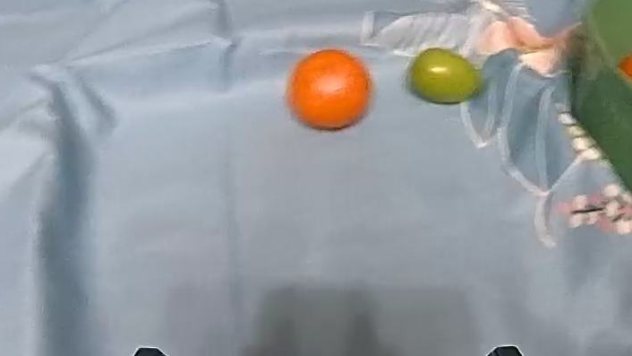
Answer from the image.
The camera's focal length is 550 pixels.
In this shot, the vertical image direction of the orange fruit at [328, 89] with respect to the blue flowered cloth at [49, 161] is up.
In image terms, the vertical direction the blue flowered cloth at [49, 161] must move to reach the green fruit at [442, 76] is up.
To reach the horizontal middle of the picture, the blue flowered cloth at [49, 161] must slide right.
